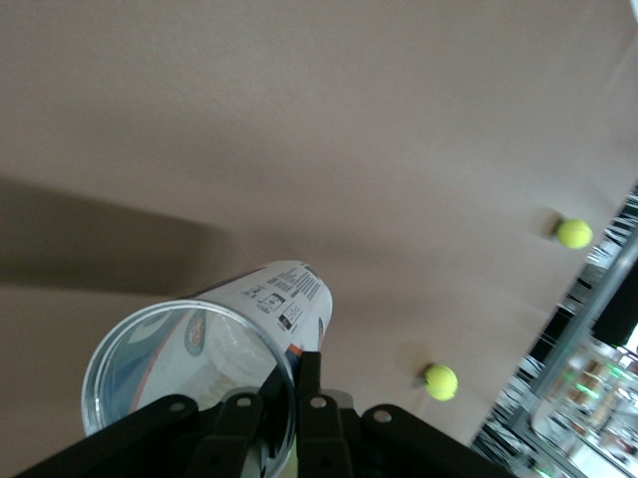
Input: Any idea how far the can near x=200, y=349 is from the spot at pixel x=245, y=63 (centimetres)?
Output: About 22.7 centimetres apart.
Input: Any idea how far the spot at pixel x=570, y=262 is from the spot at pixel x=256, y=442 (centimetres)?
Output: About 121.7 centimetres apart.
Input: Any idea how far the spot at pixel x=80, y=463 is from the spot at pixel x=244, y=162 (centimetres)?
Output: About 28.9 centimetres apart.
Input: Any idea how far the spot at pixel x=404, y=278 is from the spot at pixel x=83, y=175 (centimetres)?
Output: About 44.7 centimetres apart.
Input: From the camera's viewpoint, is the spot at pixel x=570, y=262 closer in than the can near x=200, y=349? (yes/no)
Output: no
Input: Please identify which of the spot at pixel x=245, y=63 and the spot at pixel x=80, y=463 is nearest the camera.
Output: Looks like the spot at pixel x=80, y=463.
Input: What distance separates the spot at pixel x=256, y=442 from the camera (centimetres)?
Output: The depth is 9.7 centimetres.
